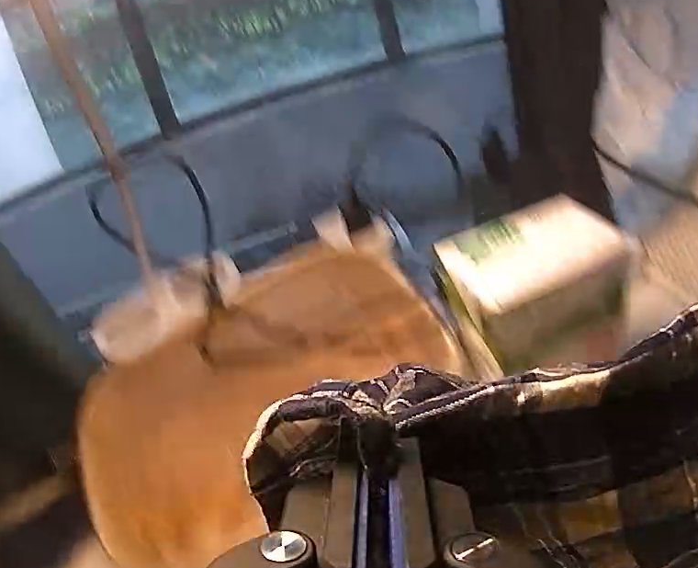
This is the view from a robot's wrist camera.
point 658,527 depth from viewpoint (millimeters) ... 124
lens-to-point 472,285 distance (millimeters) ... 209
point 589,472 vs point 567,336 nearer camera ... point 589,472
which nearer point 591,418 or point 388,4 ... point 591,418
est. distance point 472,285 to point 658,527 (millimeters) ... 113
